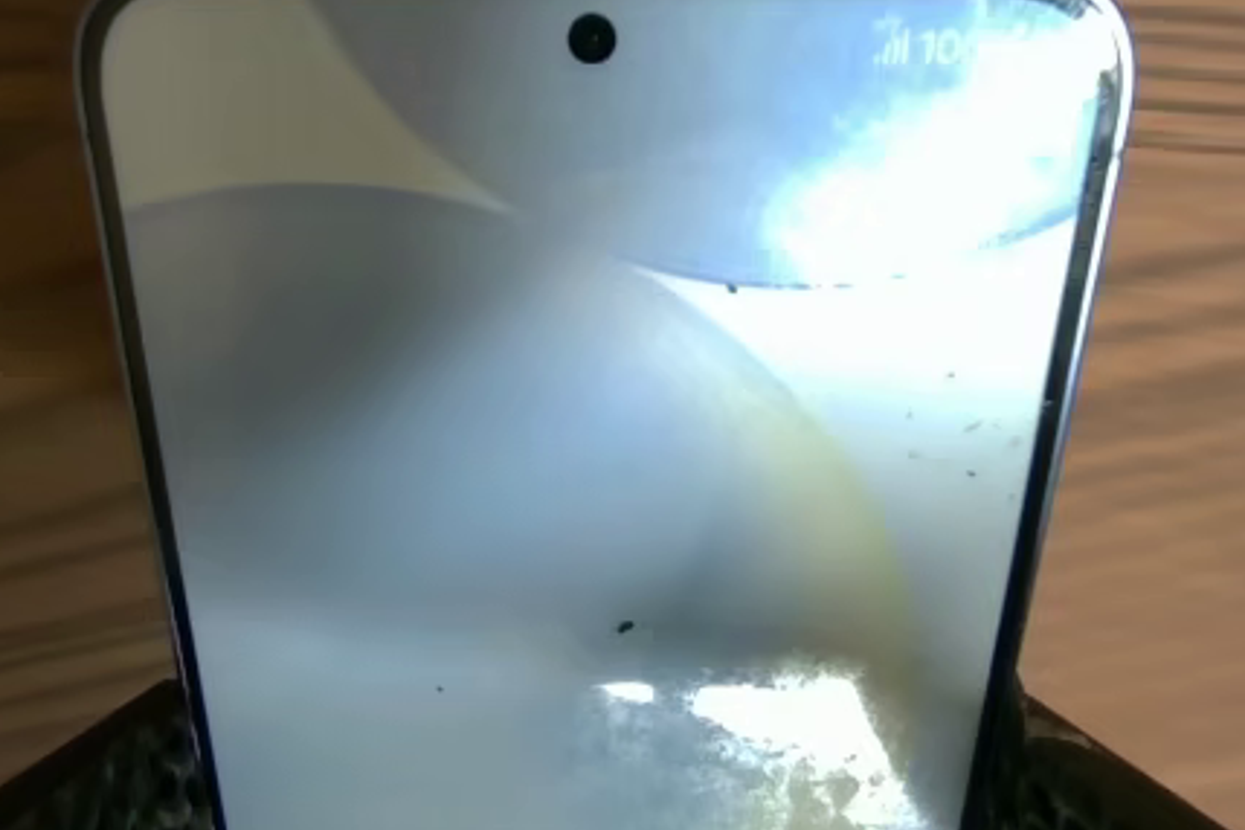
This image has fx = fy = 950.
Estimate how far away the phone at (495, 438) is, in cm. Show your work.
True span: about 7.0 cm
Endpoints: (143, 438), (1060, 438)
Span in the image = 1060 - 143 = 917 px
Depth = focal length * true span / span in the image = 950 * 7.0 / 917 = 7.3 cm
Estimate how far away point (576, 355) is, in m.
0.07
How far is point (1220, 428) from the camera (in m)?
0.16
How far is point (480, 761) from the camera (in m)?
0.08
